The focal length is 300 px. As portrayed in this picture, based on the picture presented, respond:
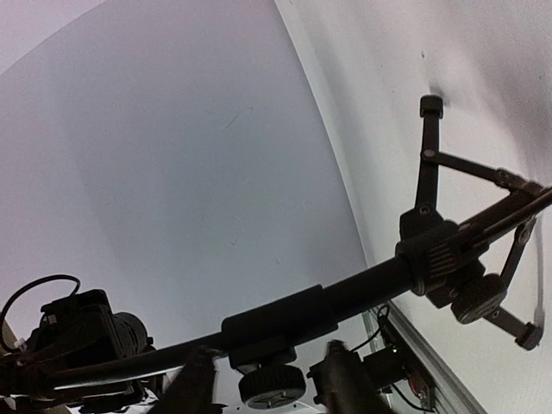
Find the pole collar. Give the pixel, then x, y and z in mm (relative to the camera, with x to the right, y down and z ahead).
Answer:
(276,323), at (2, 40, 97)

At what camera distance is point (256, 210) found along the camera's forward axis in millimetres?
544

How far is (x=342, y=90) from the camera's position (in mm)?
353

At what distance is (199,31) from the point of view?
478 millimetres

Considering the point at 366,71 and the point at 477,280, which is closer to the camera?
the point at 477,280

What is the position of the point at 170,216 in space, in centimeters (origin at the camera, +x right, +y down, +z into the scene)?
(-18.8, 1.8, 54.1)

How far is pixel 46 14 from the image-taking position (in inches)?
14.99

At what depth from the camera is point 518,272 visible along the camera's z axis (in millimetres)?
140

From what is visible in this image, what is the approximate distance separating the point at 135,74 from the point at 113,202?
25.2 cm

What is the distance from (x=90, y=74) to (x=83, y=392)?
577mm

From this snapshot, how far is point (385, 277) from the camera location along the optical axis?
99mm

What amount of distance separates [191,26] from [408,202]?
483 millimetres

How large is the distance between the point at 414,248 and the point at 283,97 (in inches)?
18.13

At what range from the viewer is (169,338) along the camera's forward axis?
591 millimetres

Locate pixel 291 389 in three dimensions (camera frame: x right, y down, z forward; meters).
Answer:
(0.007, 0.057, 0.081)

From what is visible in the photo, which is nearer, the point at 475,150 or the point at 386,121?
the point at 475,150

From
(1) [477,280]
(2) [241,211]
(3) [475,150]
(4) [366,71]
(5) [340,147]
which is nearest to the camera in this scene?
(1) [477,280]

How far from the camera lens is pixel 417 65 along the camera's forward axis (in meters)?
0.181
